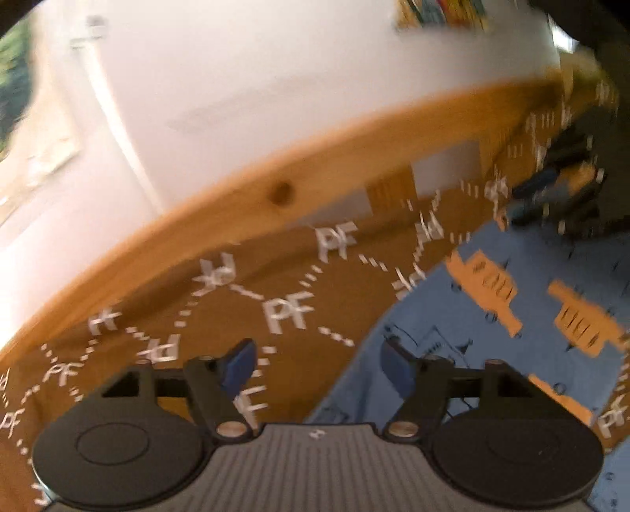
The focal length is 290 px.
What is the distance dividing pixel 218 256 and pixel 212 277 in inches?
0.74

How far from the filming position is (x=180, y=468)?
0.044 m

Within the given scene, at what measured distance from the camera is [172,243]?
230 millimetres

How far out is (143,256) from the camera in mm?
223

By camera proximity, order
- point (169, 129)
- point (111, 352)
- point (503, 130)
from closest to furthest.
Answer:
point (111, 352)
point (169, 129)
point (503, 130)

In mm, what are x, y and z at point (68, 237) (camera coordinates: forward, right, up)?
(237, -281, 41)

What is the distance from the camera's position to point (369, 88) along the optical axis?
1.022ft

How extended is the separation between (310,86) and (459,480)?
0.355 metres

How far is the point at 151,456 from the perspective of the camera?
0.149 feet

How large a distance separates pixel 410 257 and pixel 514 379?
17.6 cm

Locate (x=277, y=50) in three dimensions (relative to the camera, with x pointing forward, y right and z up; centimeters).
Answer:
(25.2, -4.6, 24.5)

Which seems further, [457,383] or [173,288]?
[173,288]

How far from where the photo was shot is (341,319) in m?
0.207

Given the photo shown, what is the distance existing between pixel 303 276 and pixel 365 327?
6.0 centimetres

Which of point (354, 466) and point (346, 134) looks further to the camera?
point (346, 134)

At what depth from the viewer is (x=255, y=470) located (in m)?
0.048

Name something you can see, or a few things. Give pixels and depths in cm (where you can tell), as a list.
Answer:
- white wall (256, 79): 26.1 cm
- brown blanket (221, 315): 20.0 cm
- pants (492, 335)

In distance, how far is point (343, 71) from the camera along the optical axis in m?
0.291
